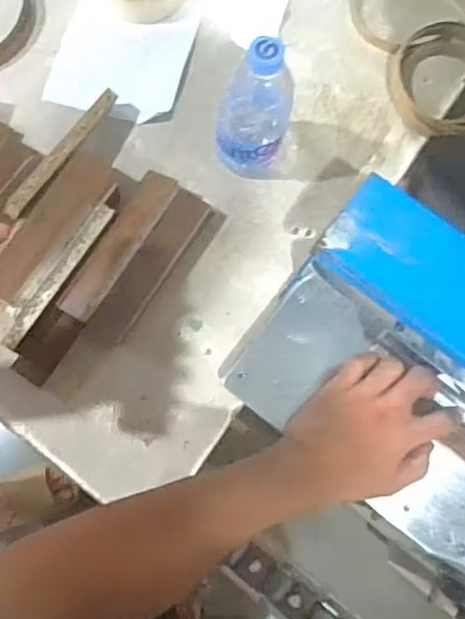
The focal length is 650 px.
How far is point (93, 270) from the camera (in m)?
0.649
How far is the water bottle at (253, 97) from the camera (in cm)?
63.8
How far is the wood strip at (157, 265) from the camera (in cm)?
67.2
